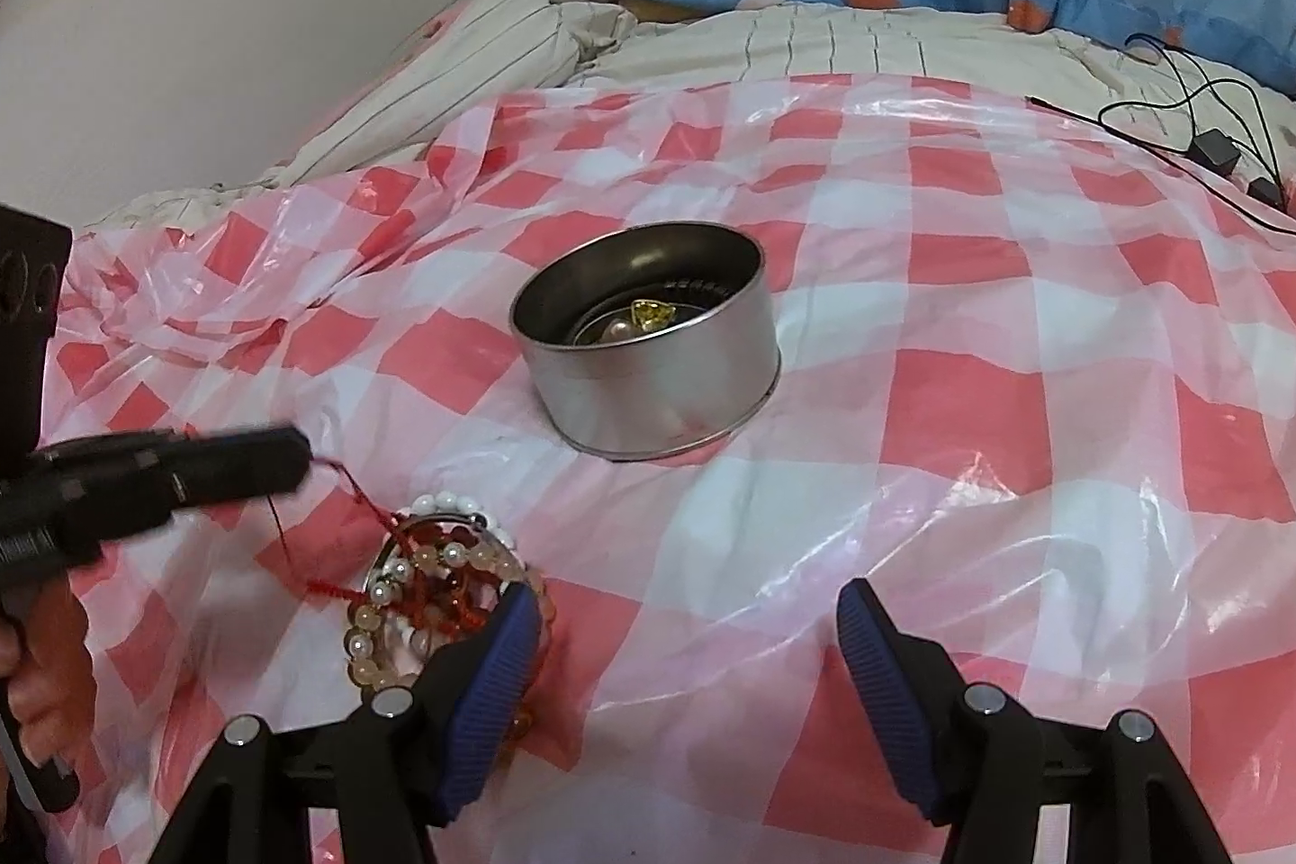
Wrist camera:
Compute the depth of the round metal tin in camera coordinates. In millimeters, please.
174 mm
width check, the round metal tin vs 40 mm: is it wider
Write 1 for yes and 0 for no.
1
